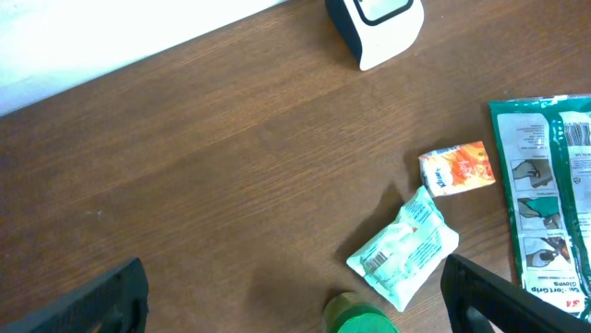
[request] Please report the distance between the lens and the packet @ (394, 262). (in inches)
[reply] About 13.4 in from the camera.
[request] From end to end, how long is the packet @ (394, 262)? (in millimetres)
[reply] Best guess, 112 mm.
